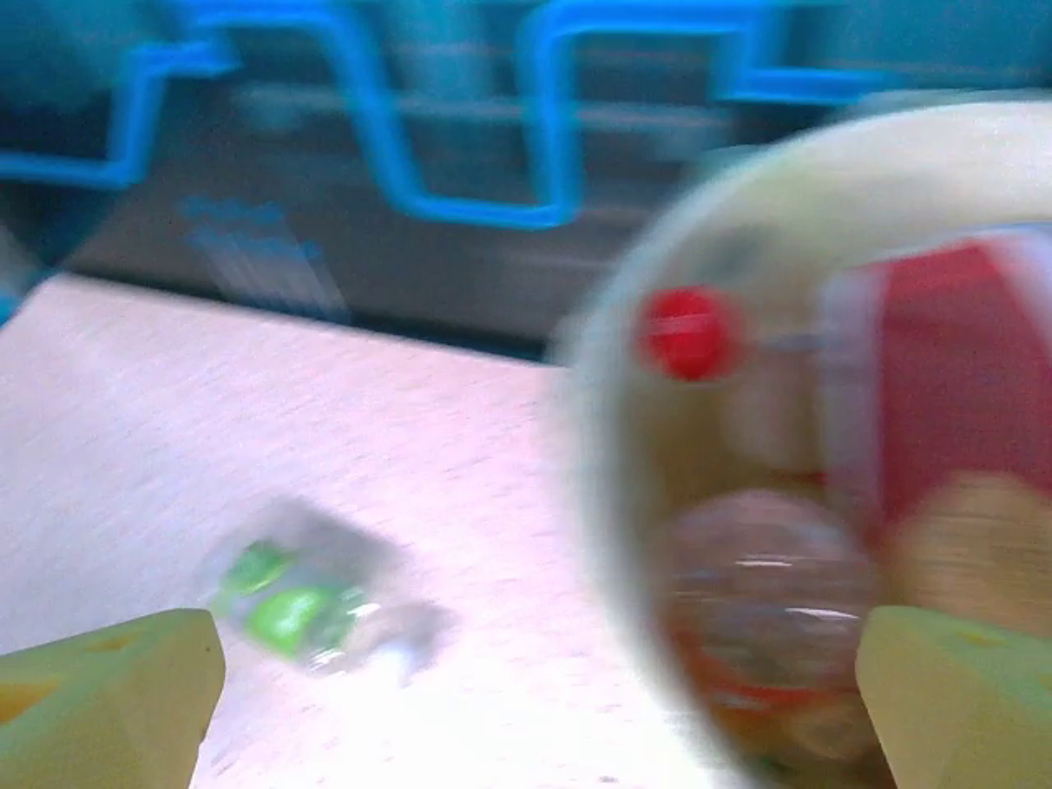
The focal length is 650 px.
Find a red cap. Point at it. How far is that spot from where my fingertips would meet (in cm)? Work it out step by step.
Where the fingertips would meet: pixel (537, 640), depth ~ 9.3 cm
Red cap: pixel (687, 337), depth ~ 20.2 cm
Ahead = object depth - fingertip depth = 20.2 - 9.3 = 10.9 cm
Right of the fingertips ~ 4.9 cm
Down from the fingertips ~ -5.4 cm
Distance = sqrt(ahead**2 + right**2 + down**2) = sqrt(10.9**2 + 4.9**2 + (-5.4)**2) = 13.1 cm
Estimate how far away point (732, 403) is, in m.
0.219
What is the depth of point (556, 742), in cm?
40.0
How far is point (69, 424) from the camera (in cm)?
59.0
